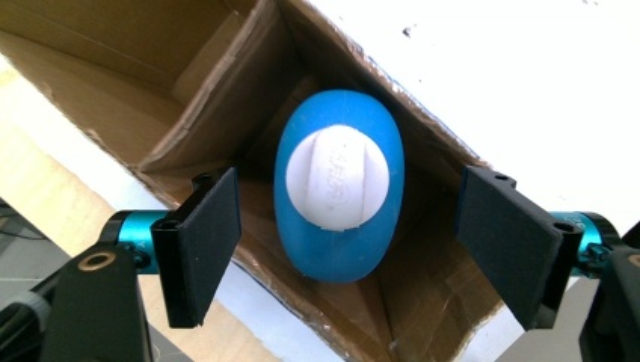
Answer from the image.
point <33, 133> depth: 12.1 in
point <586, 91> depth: 10.6 in
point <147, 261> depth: 3.0 in
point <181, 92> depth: 11.6 in
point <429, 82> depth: 11.0 in
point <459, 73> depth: 10.9 in
